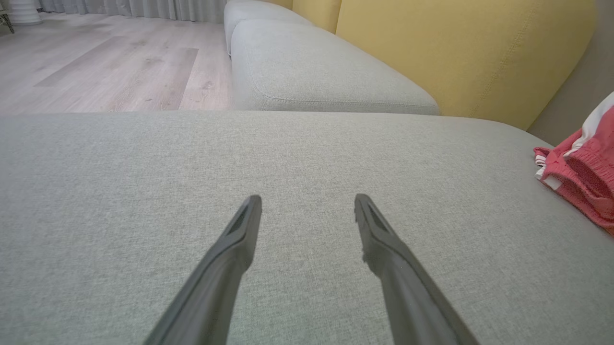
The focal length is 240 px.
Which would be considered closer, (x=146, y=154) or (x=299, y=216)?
(x=299, y=216)

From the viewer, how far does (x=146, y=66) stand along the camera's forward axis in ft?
4.808

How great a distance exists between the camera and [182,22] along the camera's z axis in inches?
105.19

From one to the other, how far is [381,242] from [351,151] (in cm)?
22.0

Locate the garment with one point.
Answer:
(583, 182)

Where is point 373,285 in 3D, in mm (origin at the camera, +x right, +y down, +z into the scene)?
(47, 74, 165)

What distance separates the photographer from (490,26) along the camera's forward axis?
56.1 centimetres

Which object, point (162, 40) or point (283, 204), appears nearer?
point (283, 204)

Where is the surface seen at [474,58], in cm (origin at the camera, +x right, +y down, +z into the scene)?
(44.8, -33.3, 60.4)

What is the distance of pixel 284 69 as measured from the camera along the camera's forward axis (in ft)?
1.985

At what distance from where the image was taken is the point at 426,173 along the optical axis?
0.273 meters

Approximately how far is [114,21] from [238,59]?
2.679m

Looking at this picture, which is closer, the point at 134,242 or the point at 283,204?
the point at 134,242

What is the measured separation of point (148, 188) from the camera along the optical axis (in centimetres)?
20.1

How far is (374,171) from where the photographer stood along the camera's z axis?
0.259m

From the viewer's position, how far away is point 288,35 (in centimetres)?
90.8

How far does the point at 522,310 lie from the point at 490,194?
0.134 meters

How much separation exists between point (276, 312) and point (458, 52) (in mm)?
811
